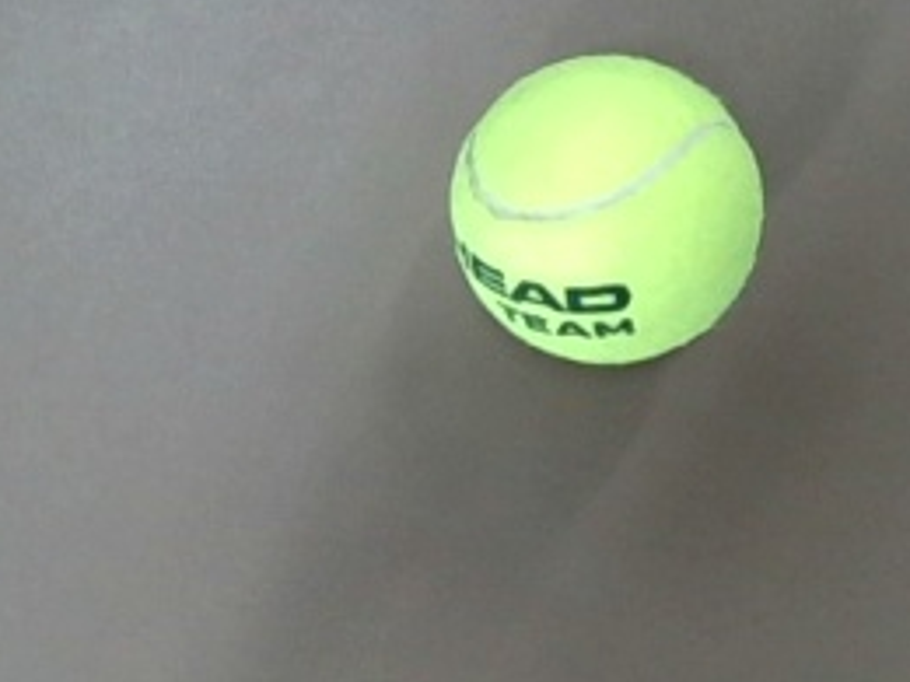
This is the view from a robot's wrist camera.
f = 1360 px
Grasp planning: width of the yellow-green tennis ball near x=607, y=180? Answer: 63 millimetres.
